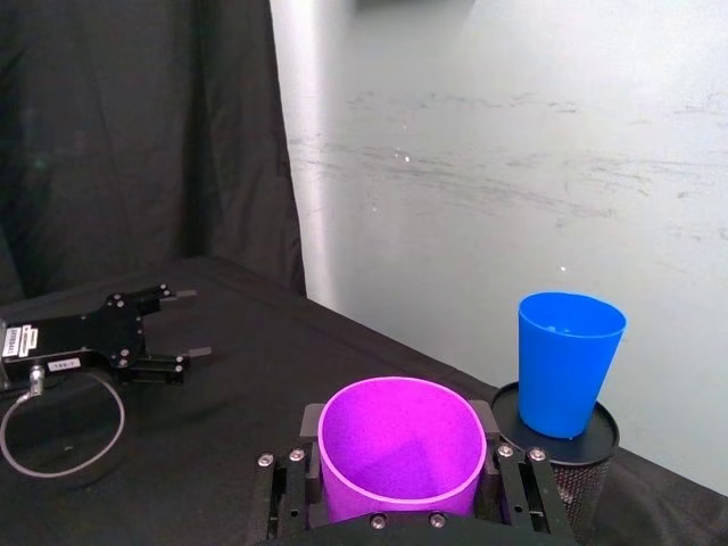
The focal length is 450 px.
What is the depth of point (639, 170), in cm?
58.9
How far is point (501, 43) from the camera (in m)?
0.67
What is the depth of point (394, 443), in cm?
16.7
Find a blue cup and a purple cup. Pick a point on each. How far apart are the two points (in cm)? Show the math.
Blue cup: at (557, 346), depth ≈ 26.1 cm
Purple cup: at (400, 438), depth ≈ 16.7 cm
Gap in the image plane ≈ 10.2 cm
Depth gap = 26.1 - 16.7 = 9.4 cm
Straight-line distance = √(gap in the image plane² + depth gap²) = √(10.2² + 9.4²) = 13.9 cm
